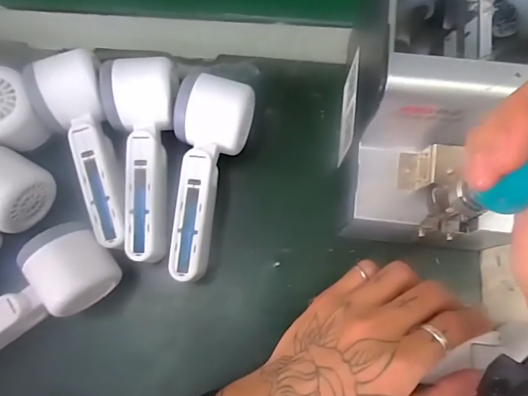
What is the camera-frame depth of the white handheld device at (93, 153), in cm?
31.6
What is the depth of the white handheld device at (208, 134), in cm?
32.5
